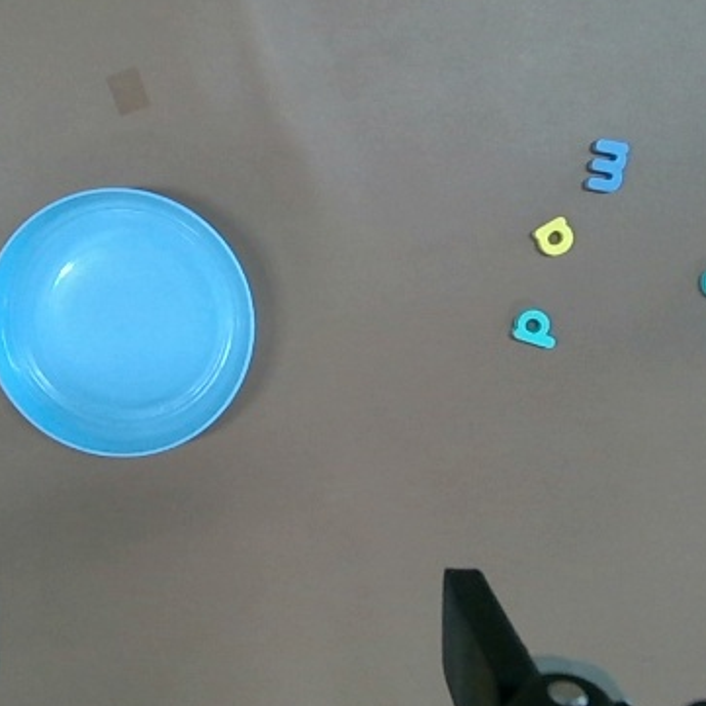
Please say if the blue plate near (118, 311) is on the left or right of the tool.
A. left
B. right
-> A. left
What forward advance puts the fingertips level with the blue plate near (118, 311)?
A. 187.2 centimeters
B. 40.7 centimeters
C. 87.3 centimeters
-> B. 40.7 centimeters
